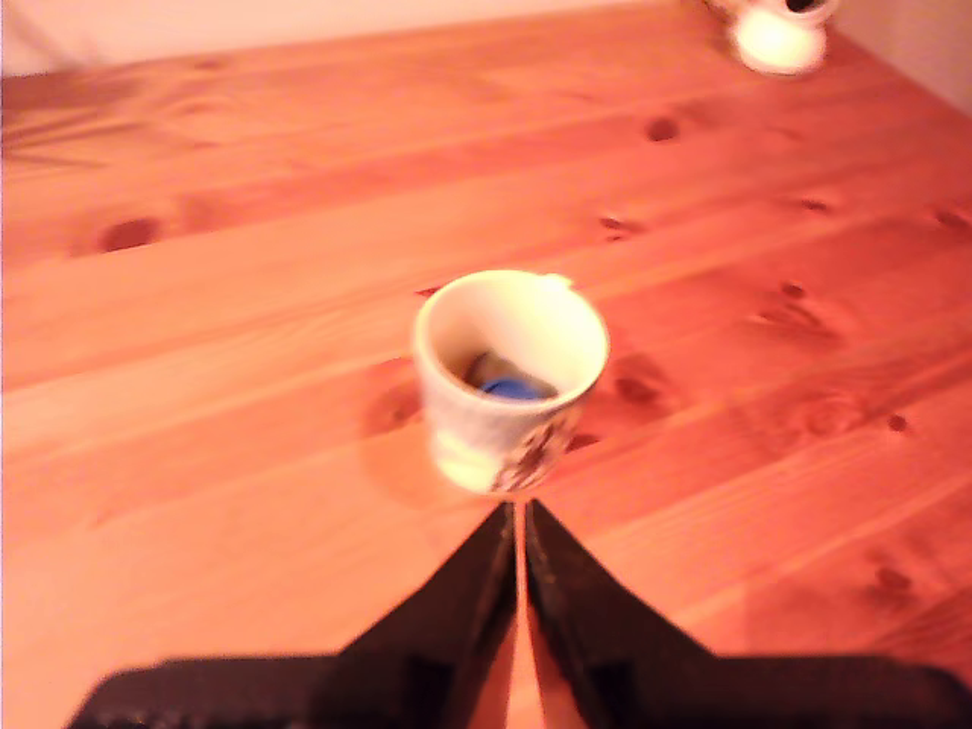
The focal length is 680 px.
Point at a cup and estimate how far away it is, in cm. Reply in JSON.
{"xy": [494, 444], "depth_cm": 29.4}
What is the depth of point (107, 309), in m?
0.390
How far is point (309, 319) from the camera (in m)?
0.399
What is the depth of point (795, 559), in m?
0.329
